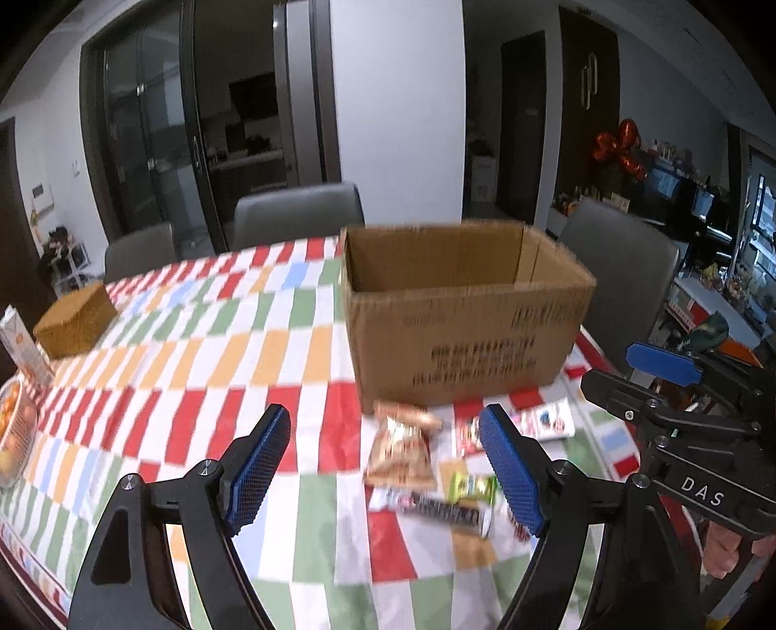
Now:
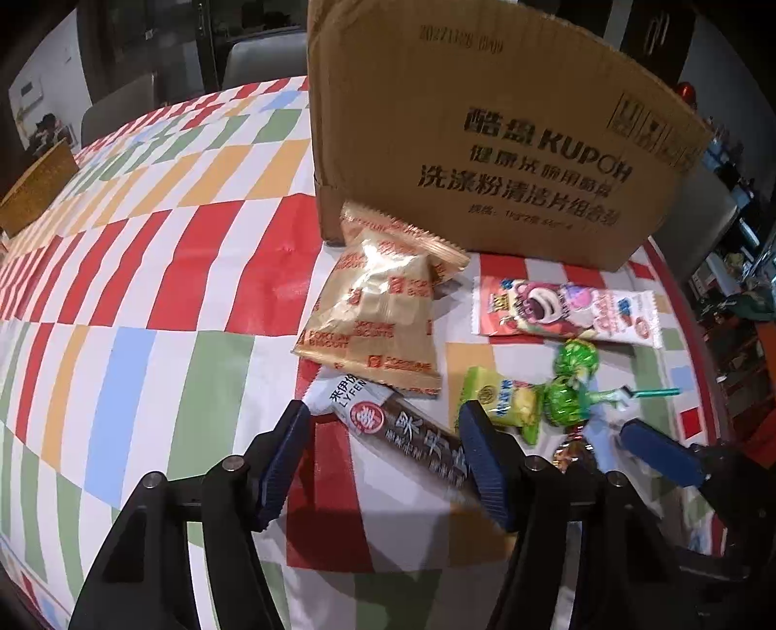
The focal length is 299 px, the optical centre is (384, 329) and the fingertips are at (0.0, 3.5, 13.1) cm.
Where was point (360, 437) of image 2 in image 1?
[403, 514]
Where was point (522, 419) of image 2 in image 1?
[482, 494]
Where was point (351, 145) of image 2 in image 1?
[376, 375]
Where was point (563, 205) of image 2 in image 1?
[496, 371]
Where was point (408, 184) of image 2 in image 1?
[407, 385]
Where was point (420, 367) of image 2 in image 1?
[425, 478]
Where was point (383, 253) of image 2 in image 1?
[398, 428]
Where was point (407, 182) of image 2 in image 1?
[406, 384]
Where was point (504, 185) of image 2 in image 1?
[458, 373]
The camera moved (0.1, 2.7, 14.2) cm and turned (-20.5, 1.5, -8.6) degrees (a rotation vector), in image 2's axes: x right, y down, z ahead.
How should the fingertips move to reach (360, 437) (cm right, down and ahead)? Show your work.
Match in image 1: (403, 514)
Lens distortion: too large to triangulate
Depth by eye ≈ 12.4 cm
Right of the camera ≈ -1.0 cm
Down from the camera ≈ 4.7 cm
Offset = (right, down, depth) - fingertips = (-1.0, 4.7, 12.4) - (0.0, 3.5, 13.1) = (-1.0, 1.2, -0.7) cm
If I closed now, would that point be between the fingertips? maybe
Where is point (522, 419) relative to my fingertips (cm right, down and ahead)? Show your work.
Match in image 1: (482, 494)
Lens distortion: large, but it mostly cancels out here
With the camera's turn undone = (482, 494) rotated by (20.5, -1.5, 8.6) degrees = (447, 383)
Disparity in x = 447 - 522 = -75 px
Pixels from centre = 447 - 384 = 63 px
Depth = (focal length × move right - pixels from centre × move ahead) / disparity = (299 × 0.1 - 63 × 14.2) / (-75) = (29.9 - 894.6) / (-75) = -864.7 / (-75) = 11.5 cm
Right of the camera ≈ 6.0 cm
Down from the camera ≈ 3.9 cm
Offset = (right, down, depth) - fingertips = (6.0, 3.9, 11.5) - (0.0, 3.5, 13.1) = (6.0, 0.4, -1.6) cm
If I closed now, would that point be between the fingertips? no
